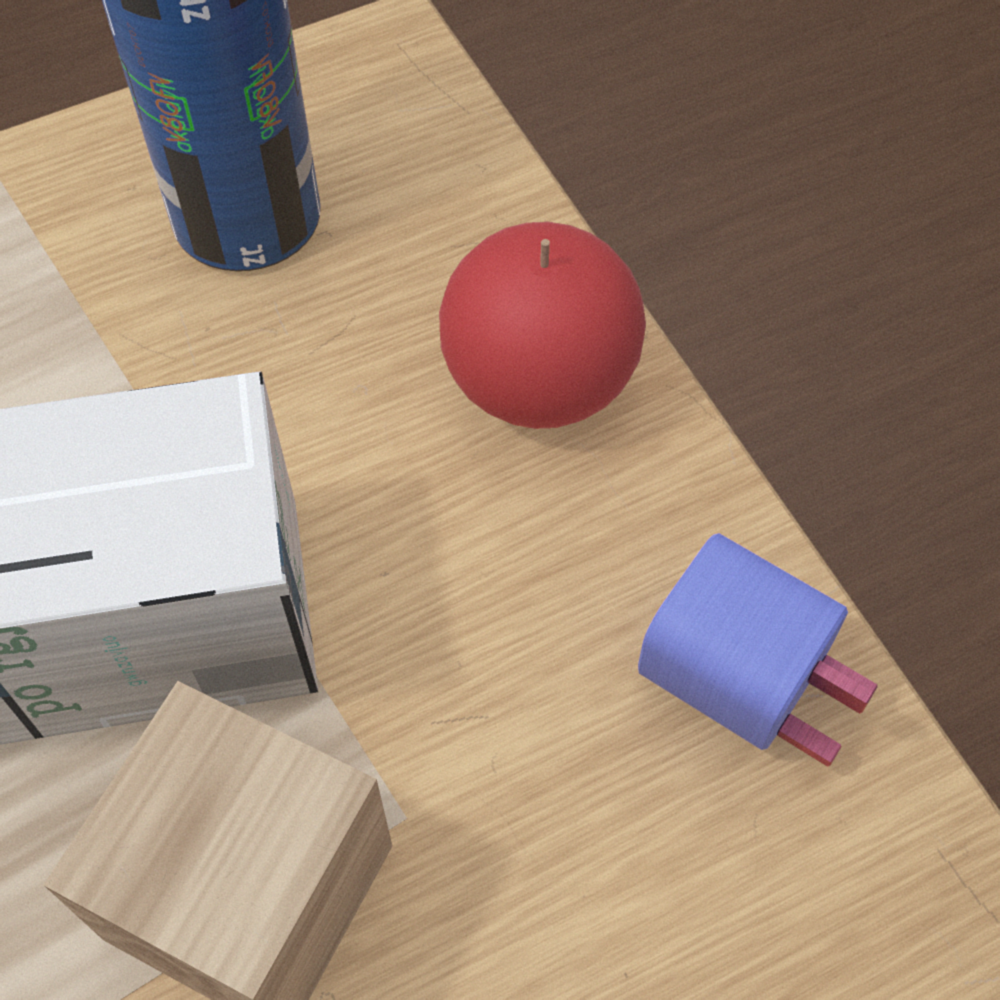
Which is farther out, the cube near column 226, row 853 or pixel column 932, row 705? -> Pixel column 932, row 705 is further.
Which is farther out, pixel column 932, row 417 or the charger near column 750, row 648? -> Pixel column 932, row 417 is further.
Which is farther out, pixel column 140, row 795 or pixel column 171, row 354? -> Pixel column 171, row 354 is further.
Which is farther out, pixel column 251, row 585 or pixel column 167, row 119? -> Pixel column 167, row 119 is further.
